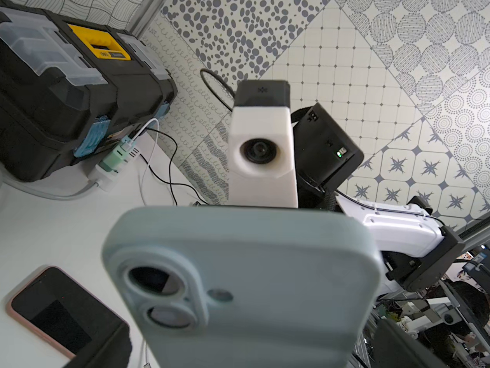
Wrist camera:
Q: How far is the pink phone at <51, 306> in front of your fingers, counting only the direction they point, in inches? Use a full sentence.
A: The forward distance from the fingertips along the gripper's axis to the pink phone at <51, 306> is 7.1 inches.
Q: If I wanted my jaws lined up with the pink phone at <51, 306>, how far would I slide sideways, in inches? Use a full sentence.
A: The arm's lateral step to align the jaws with the pink phone at <51, 306> is 10.5 inches left.
